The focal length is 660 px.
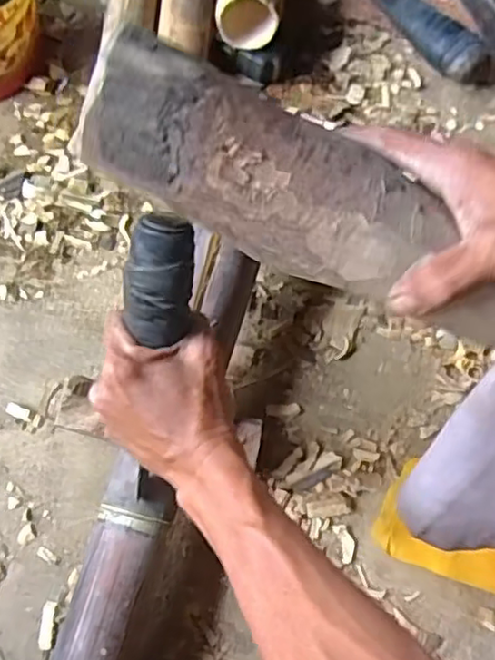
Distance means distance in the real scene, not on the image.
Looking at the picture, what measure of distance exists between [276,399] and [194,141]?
0.985 feet

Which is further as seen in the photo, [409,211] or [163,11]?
[163,11]

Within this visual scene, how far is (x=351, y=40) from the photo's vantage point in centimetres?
70.8

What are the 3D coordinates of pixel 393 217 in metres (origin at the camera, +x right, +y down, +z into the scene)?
(0.067, -0.051, 0.316)

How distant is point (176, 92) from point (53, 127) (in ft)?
1.313

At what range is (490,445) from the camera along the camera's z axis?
0.278m

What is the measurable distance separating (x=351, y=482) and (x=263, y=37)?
0.406 metres

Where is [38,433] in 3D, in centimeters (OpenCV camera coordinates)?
(-17.4, 8.7, 53.6)

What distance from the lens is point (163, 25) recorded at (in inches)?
25.81

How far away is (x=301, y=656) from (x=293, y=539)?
57 millimetres

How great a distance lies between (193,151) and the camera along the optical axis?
30.4 centimetres

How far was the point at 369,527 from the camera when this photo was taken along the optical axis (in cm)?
52.0

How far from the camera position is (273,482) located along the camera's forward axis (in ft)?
1.736

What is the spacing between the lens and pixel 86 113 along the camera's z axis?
0.978ft

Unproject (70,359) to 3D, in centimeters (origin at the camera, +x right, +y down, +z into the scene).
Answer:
(-15.3, 2.6, 56.3)

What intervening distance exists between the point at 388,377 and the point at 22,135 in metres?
0.414

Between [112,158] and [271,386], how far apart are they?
0.298 meters

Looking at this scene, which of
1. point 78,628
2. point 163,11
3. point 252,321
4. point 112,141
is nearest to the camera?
point 112,141

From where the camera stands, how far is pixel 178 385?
0.364 metres

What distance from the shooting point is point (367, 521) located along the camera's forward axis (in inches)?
20.57

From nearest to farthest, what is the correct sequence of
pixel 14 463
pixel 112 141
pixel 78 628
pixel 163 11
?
pixel 112 141, pixel 78 628, pixel 14 463, pixel 163 11

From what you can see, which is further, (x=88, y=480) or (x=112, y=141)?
(x=88, y=480)

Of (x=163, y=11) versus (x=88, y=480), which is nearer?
(x=88, y=480)
